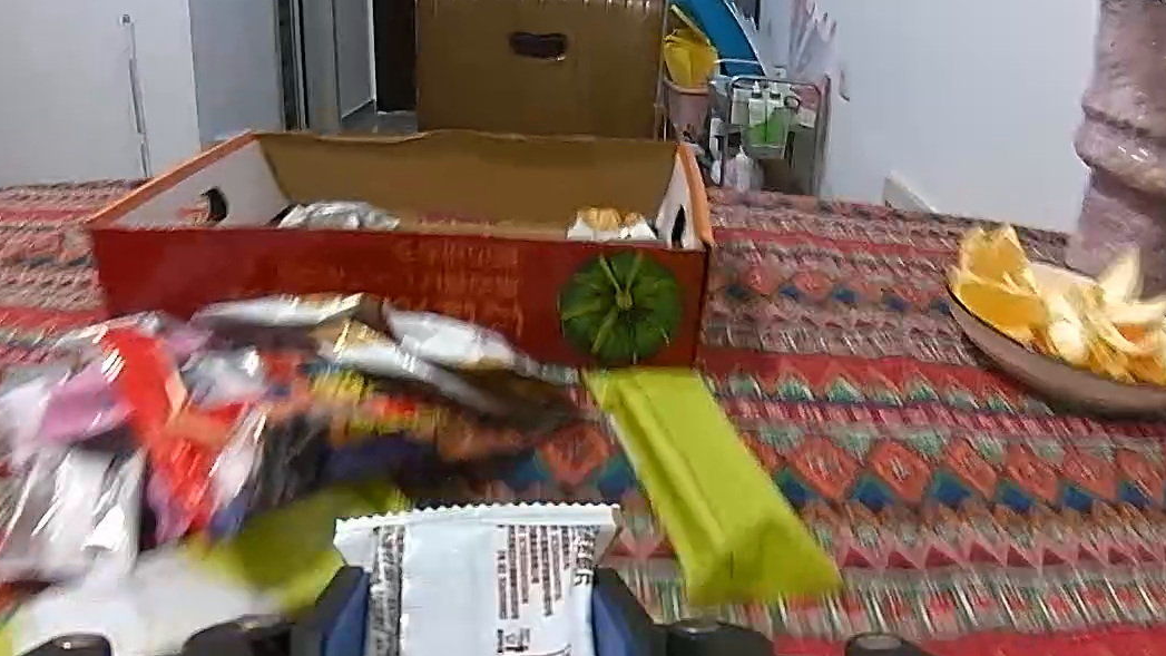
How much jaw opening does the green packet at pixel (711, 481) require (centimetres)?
4.4
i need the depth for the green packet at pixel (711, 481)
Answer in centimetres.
28.7
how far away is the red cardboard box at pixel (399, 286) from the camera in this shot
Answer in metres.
0.400
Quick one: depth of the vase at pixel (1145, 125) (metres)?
0.442
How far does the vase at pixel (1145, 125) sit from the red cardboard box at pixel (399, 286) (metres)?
0.554
